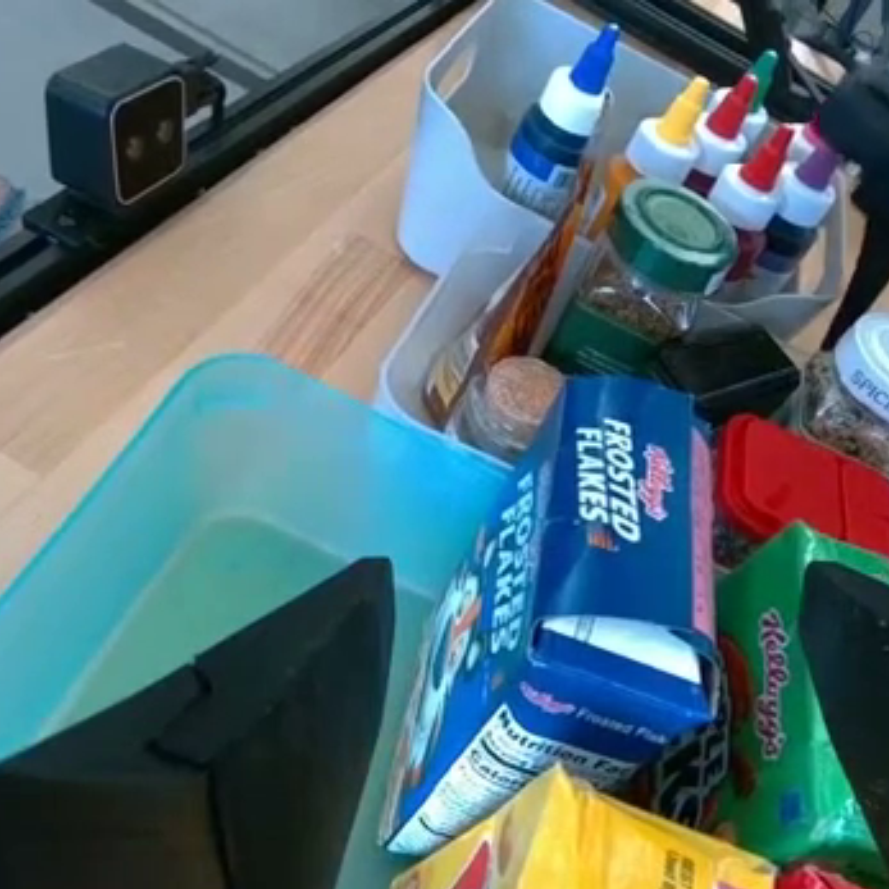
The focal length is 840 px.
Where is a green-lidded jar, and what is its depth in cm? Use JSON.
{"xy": [667, 254], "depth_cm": 26.9}
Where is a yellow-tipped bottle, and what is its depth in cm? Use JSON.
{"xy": [662, 152], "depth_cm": 33.1}
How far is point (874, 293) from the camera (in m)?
0.331
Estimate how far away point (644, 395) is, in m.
0.185
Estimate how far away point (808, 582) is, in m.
0.104
